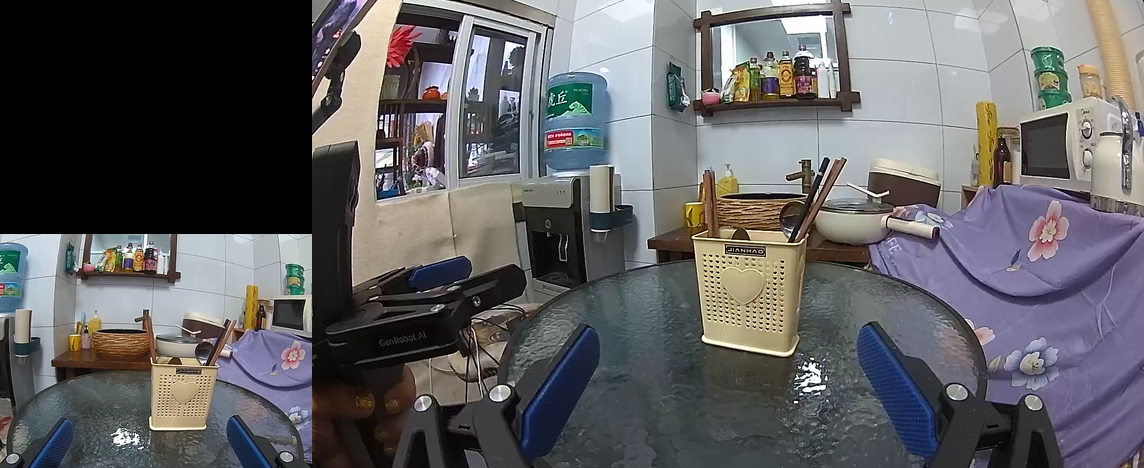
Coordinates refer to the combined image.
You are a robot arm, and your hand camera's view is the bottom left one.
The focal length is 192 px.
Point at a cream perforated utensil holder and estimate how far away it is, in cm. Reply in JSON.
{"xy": [183, 395], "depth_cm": 39.4}
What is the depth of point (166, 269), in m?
1.287
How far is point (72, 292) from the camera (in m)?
1.255
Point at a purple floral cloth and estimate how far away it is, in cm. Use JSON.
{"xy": [307, 378], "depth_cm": 65.2}
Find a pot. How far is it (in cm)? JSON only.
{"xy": [176, 343], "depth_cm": 103.4}
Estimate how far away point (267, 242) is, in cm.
112.5
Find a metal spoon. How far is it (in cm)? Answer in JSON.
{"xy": [203, 351], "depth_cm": 42.9}
